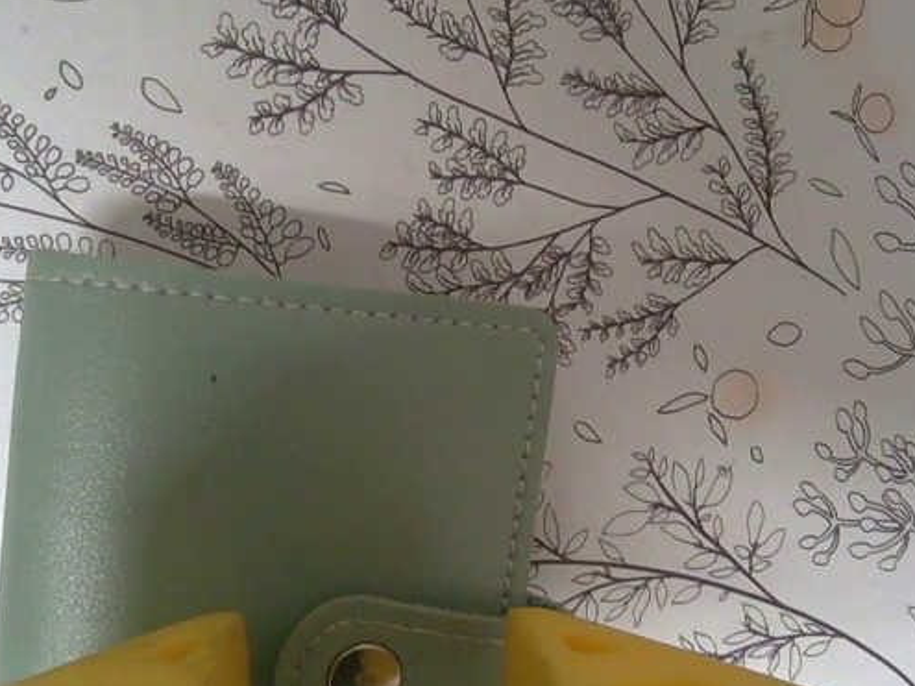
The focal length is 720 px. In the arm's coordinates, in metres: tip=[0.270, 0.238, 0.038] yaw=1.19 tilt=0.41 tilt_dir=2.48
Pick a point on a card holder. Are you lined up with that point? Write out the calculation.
Card holder: pixel (272, 463)
Spot straight below the gripper: (377, 639)
Error right in the picture ≈ -0.013 m
Error up in the picture ≈ 0.024 m
Picture right, in the arm's axes = (cos(yaw), sin(yaw)) = (cos(1.19), sin(1.19)) = (0.372, 0.928)
Picture up, in the arm's axes = (-sin(yaw), cos(yaw)) = (-0.928, 0.372)
Move = error right × picture right + error up × picture up = -0.013 × (0.372, 0.928) + 0.024 × (-0.928, 0.372) = (-0.027, -0.003) m
New position = tip + move = (0.270, 0.238) + (-0.027, -0.003) = (0.243, 0.235) m
Distance to move = √((-0.027)² + (-0.003)²) = 0.027 m
Lined up (within 0.02 m)? 0.027 ≥ 0.02, so no
